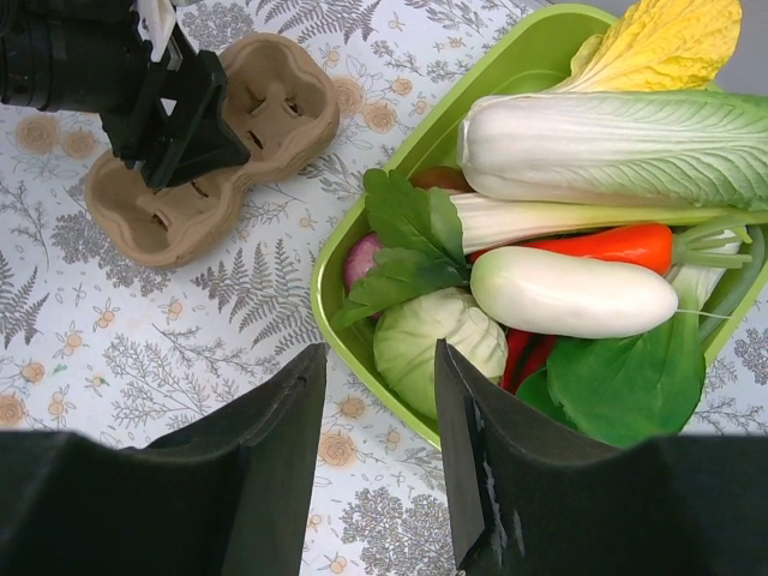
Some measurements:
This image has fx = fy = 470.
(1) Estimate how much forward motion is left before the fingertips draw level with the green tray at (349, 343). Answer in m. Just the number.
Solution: 0.117
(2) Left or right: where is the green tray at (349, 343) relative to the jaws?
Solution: left
